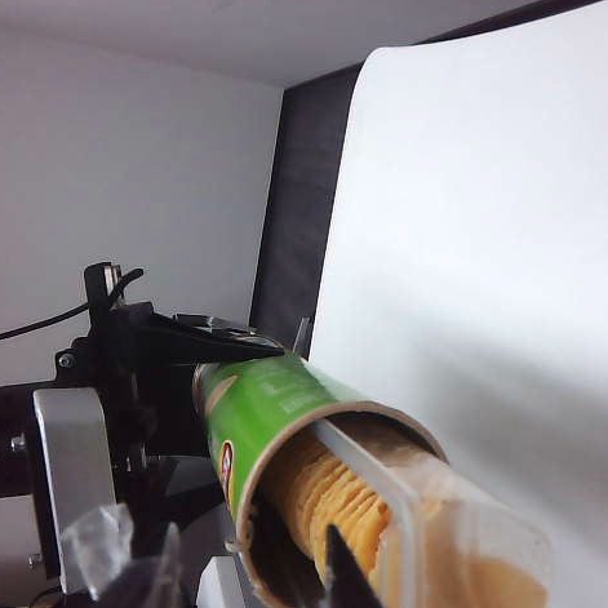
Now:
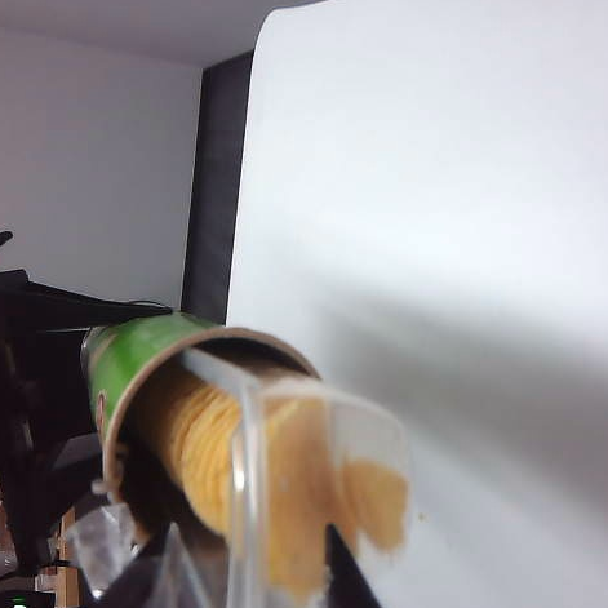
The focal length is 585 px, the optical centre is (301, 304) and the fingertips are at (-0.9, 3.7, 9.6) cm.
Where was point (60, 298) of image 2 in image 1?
[184, 334]
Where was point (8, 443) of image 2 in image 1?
[127, 465]
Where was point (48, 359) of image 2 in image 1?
[165, 386]
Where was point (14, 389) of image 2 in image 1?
[136, 416]
